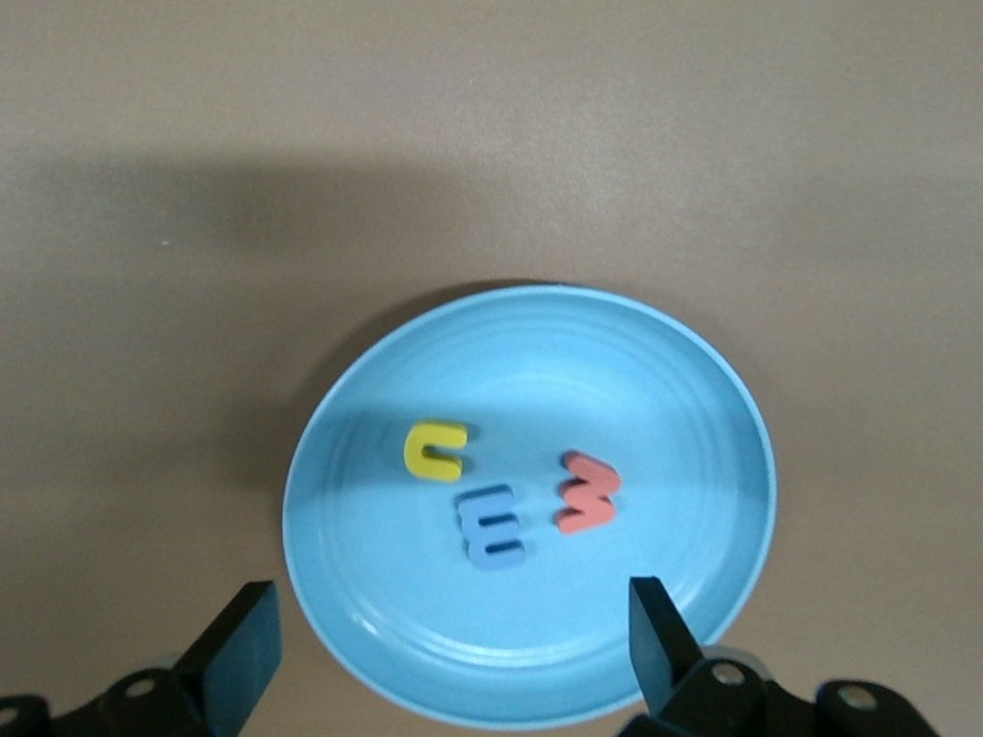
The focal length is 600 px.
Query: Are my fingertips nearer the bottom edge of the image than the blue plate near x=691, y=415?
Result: yes
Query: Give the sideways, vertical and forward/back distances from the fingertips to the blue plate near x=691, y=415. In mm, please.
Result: 93 mm right, 32 mm up, 84 mm forward
